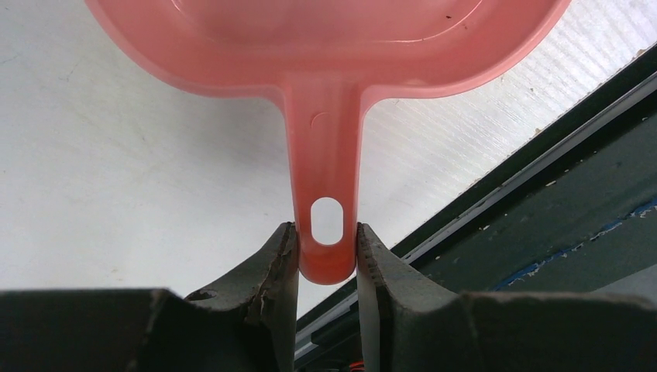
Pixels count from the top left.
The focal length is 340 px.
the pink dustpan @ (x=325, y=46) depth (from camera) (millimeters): 122
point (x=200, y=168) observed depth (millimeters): 175
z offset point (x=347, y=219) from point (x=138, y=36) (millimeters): 27
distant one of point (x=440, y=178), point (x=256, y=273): point (x=440, y=178)
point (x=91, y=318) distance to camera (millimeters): 32
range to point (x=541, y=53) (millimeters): 134
